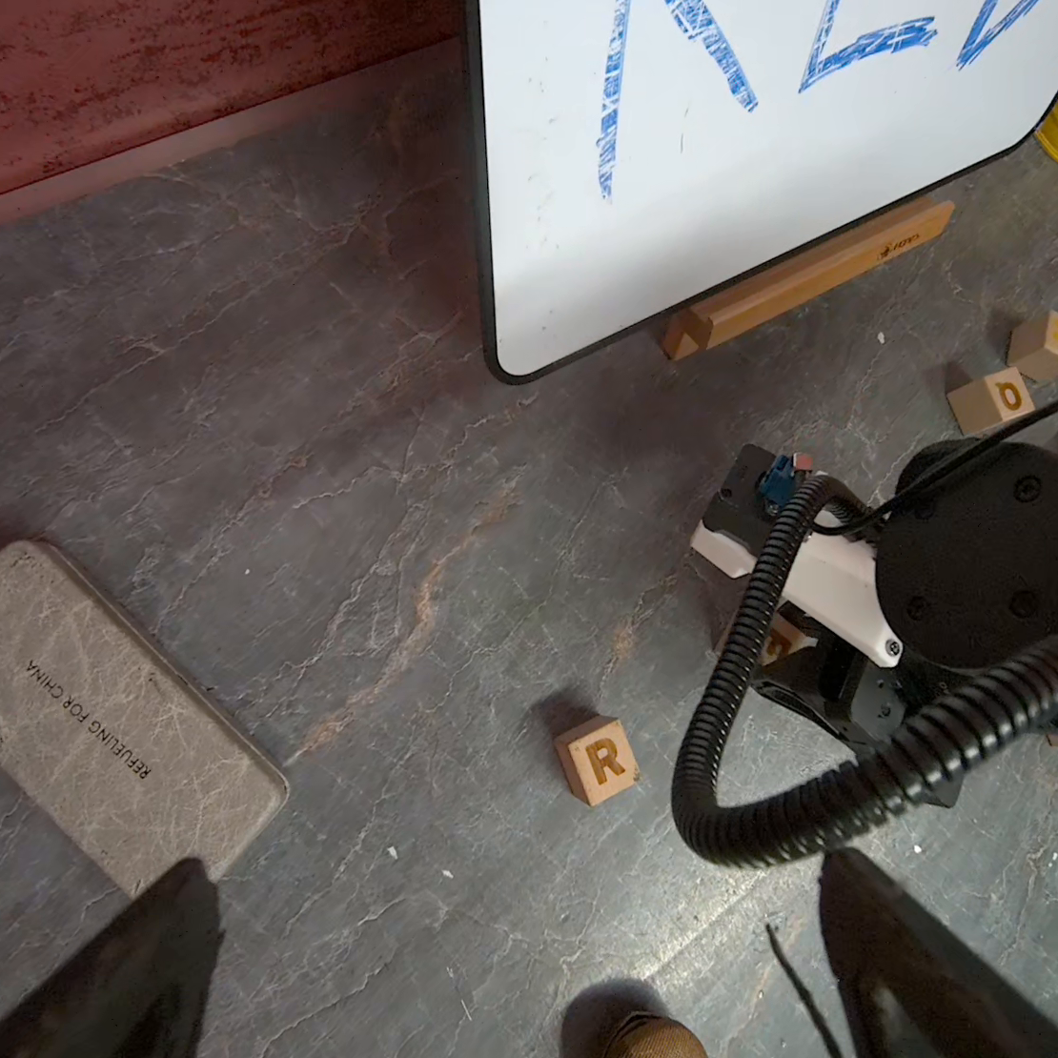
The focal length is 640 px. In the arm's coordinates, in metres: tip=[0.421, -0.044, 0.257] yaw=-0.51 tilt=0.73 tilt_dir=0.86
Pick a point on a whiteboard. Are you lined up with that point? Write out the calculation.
Whiteboard: at (719, 103)
Where the gripper would land if lowered straight down: (434, 745)
Offset right in the image ≈ 0.104 m
Offset up in the image ≈ 0.247 m
Image right, in the arm's axes = (cos(yaw), sin(yaw)) = (cos(-0.51), sin(-0.51)) = (0.873, -0.488)
Image up, in the arm's axes = (-sin(yaw), cos(yaw)) = (0.488, 0.873)
Move = offset right × image right + offset up × image up = 0.104 × (0.873, -0.488) + 0.247 × (0.488, 0.873) = (0.211, 0.165) m
Goal = tip + move = (0.421, -0.044) + (0.211, 0.165) = (0.632, 0.121) m
Length of the move = √(0.211² + 0.165²) = 0.268 m
Lined up (within 0.02 m)? 0.268 ≥ 0.02, so no
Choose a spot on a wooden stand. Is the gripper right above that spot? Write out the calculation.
Wooden stand: at (826, 266)
Where the gripper would land if lowered straight down: (434, 745)
Offset right in the image ≈ 0.212 m
Offset up in the image ≈ 0.245 m
Image right, in the arm's axes = (cos(yaw), sin(yaw)) = (cos(-0.51), sin(-0.51)) = (0.873, -0.488)
Image up, in the arm's axes = (-sin(yaw), cos(yaw)) = (0.488, 0.873)
Move = offset right × image right + offset up × image up = 0.212 × (0.873, -0.488) + 0.245 × (0.488, 0.873) = (0.305, 0.110) m
Goal = tip + move = (0.421, -0.044) + (0.305, 0.110) = (0.726, 0.066) m
Length of the move = √(0.305² + 0.110²) = 0.324 m
Lined up (within 0.02 m)? 0.324 ≥ 0.02, so no
